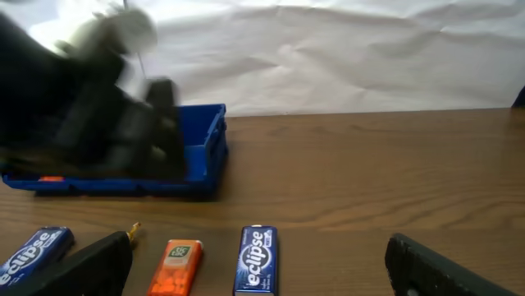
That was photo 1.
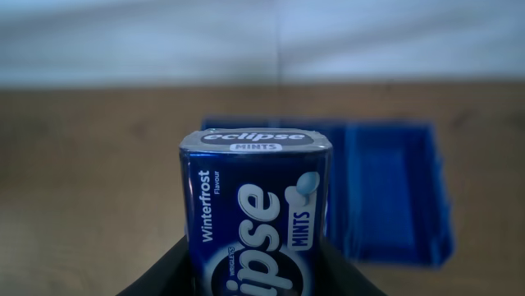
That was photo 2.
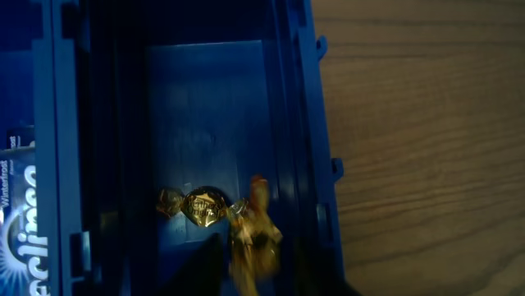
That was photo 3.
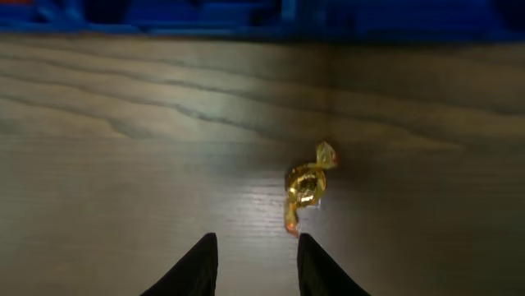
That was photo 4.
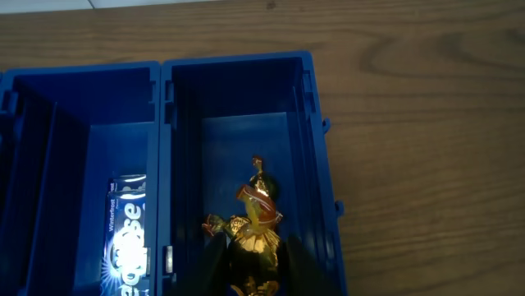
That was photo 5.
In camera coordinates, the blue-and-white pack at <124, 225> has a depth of 17.8 cm.
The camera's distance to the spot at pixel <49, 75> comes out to 17.2 cm.
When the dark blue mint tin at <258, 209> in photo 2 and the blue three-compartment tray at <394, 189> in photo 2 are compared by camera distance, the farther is the blue three-compartment tray.
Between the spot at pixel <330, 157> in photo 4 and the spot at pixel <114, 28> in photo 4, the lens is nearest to the spot at pixel <114, 28> in photo 4.
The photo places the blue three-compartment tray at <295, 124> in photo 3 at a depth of 12.3 cm.
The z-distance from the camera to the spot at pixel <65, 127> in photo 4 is 17.1 cm.
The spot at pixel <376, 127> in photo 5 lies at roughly 25.7 cm from the camera.
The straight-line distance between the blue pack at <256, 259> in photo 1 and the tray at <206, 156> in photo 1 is 14.9 cm.
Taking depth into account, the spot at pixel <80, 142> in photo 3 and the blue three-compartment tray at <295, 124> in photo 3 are 8.6 cm apart.
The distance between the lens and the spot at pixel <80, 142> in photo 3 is 9.7 cm.
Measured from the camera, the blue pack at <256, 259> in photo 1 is 26.0 cm away.
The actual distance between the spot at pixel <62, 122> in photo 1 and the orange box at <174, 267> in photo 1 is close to 18.7 cm.
